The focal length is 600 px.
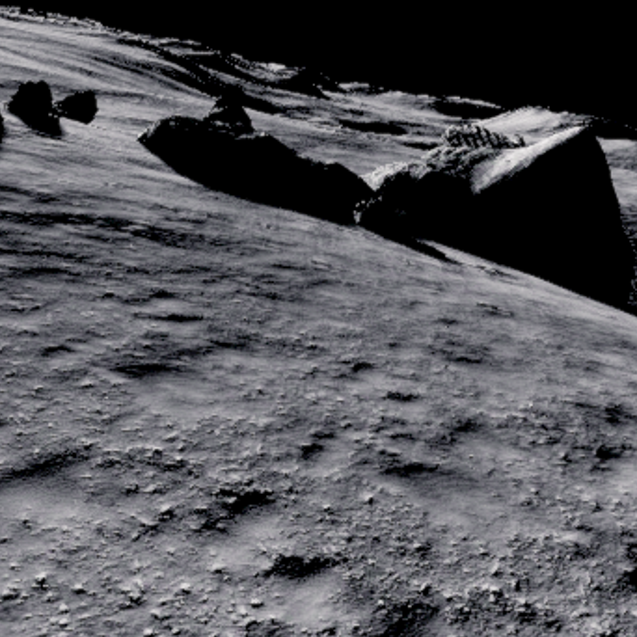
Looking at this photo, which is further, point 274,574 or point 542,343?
point 542,343

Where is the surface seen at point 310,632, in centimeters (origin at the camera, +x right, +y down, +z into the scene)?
(-6, 278, 523)

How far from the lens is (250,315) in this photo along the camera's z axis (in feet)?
37.3

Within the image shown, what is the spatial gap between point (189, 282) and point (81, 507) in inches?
264

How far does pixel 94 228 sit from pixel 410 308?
7.57m

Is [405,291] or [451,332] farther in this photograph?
[405,291]

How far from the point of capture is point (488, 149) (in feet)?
94.5

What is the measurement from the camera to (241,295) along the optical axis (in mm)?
12199

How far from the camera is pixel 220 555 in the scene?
19.3 ft

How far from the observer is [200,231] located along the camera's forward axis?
1556 centimetres

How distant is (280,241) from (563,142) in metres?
16.7

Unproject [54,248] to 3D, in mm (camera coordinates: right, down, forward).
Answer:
(-5370, -1421, 12577)

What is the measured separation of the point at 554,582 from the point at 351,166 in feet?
193

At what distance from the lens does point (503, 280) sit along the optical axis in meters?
18.8

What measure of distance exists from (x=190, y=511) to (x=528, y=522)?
4.02 m

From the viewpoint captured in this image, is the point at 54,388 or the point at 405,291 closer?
the point at 54,388

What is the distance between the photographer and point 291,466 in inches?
290

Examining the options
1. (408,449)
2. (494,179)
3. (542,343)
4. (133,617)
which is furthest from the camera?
(494,179)

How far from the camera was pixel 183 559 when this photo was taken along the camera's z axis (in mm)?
5758

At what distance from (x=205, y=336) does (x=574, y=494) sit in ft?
20.4

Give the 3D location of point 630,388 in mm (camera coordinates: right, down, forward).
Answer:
(6367, 1427, 11768)

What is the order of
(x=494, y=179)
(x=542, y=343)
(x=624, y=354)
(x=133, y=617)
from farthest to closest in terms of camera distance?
(x=494, y=179)
(x=624, y=354)
(x=542, y=343)
(x=133, y=617)

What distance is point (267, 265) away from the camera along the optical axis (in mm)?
14195
